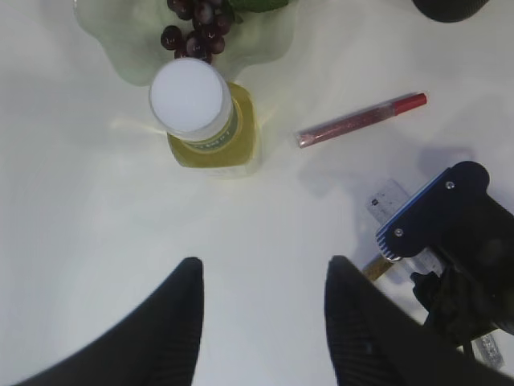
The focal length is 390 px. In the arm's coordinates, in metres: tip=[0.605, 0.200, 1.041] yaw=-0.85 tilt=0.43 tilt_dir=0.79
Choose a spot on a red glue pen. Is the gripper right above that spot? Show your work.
Red glue pen: at (361, 121)
Going straight down, the gripper lands at: (269, 228)
Error right in the image ≈ 0.089 m
Error up in the image ≈ 0.108 m
Image right, in the arm's axes = (cos(yaw), sin(yaw)) = (cos(-0.85), sin(-0.85)) = (0.660, -0.751)
Image up, in the arm's axes = (-sin(yaw), cos(yaw)) = (0.751, 0.660)
Move = error right × image right + error up × image up = 0.089 × (0.660, -0.751) + 0.108 × (0.751, 0.660) = (0.140, 0.004) m
Goal = tip + move = (0.605, 0.200) + (0.140, 0.004) = (0.745, 0.204) m
Length of the move = √(0.140² + 0.004²) = 0.140 m
Lined up (within 0.02 m)? 0.140 ≥ 0.02, so no
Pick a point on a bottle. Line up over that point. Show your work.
Bottle: at (201, 121)
Going straight down, the gripper lands at: (269, 228)
Error right in the image ≈ -0.034 m
Error up in the image ≈ 0.066 m
Image right, in the arm's axes = (cos(yaw), sin(yaw)) = (cos(-0.85), sin(-0.85)) = (0.660, -0.751)
Image up, in the arm's axes = (-sin(yaw), cos(yaw)) = (0.751, 0.660)
Move = error right × image right + error up × image up = -0.034 × (0.660, -0.751) + 0.066 × (0.751, 0.660) = (0.027, 0.069) m
Goal = tip + move = (0.605, 0.200) + (0.027, 0.069) = (0.632, 0.269) m
Length of the move = √(0.027² + 0.069²) = 0.074 m
Lined up to begin with (within 0.02 m)? 0.074 ≥ 0.02, so no
